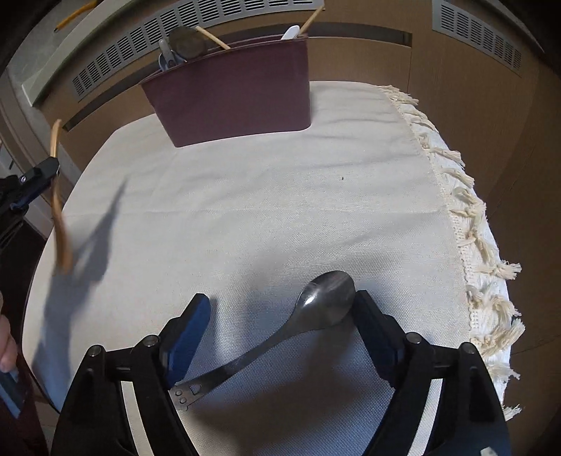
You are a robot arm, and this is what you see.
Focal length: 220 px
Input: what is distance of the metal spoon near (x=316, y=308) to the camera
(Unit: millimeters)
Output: 98 mm
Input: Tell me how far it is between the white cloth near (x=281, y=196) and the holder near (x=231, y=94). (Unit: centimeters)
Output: 12.3 cm
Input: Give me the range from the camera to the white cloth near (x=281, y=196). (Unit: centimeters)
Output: 16.3 cm
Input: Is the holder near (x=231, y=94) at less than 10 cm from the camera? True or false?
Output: False
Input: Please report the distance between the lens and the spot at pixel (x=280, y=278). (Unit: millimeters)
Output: 129 mm
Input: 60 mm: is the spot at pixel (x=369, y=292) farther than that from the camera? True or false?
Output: True
